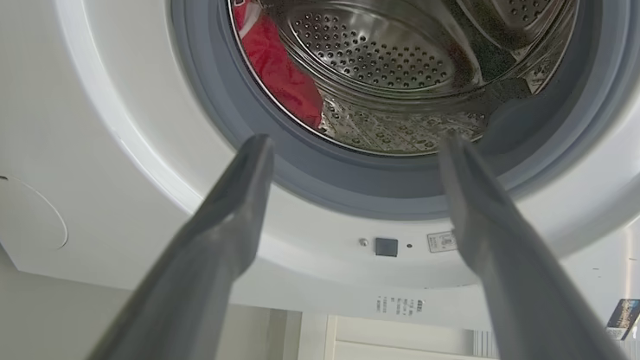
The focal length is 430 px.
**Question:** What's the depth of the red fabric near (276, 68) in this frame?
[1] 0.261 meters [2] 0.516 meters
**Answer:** 2

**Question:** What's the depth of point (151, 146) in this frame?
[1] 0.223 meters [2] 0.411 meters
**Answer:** 2

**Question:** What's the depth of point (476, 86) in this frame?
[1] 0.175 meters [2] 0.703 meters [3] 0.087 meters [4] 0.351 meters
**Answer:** 2

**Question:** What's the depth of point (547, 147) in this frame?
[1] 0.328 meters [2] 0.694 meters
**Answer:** 1

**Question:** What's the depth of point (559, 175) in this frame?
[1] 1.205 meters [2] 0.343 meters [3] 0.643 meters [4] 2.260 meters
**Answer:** 2

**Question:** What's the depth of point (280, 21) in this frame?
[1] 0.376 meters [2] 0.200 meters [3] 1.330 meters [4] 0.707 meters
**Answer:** 4

